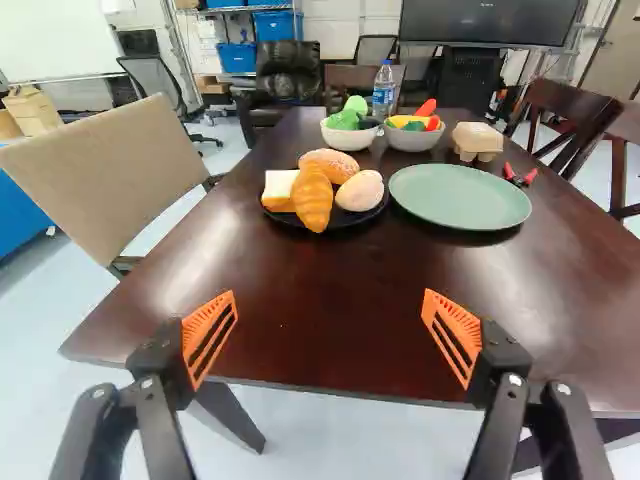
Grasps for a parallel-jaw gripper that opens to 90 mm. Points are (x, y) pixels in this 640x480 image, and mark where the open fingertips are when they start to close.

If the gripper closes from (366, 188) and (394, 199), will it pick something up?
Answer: No

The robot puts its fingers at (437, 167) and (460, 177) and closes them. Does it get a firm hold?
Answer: No

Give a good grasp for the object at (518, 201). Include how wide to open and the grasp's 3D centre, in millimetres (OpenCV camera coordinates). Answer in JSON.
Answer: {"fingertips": [[452, 209], [467, 238]], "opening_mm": 86, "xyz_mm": [227, -46, 413]}

